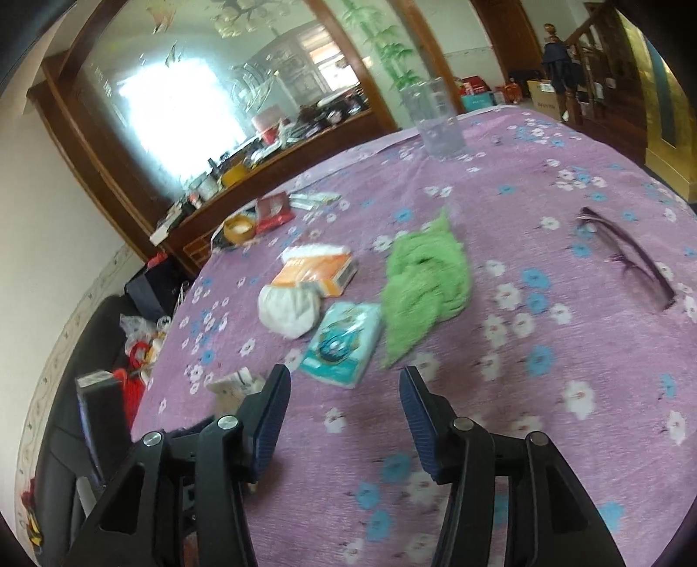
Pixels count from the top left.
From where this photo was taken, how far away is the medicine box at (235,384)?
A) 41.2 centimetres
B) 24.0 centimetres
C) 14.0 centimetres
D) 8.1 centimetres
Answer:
B)
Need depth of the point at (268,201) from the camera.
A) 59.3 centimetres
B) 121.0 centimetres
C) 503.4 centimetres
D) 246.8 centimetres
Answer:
A)
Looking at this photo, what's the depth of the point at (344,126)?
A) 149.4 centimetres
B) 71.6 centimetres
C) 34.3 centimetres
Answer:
B)
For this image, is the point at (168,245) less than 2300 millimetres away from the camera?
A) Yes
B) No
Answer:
A)
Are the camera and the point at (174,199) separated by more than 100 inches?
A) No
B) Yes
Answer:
A)
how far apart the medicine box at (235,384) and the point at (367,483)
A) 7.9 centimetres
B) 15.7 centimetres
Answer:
B)
